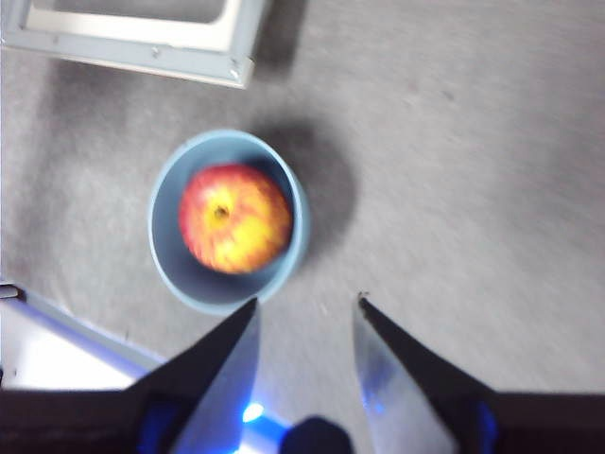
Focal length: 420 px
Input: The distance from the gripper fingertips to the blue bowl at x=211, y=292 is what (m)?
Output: 0.186 m.
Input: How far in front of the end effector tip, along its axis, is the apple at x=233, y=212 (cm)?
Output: 14.5 cm.
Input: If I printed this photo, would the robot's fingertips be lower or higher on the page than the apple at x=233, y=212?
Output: Lower.
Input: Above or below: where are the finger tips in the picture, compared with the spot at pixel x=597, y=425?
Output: Above.
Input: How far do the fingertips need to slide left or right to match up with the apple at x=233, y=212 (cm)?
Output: 4.9 cm left.
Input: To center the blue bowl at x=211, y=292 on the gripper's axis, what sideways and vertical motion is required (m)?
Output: 0.070 m left; 0.083 m down.
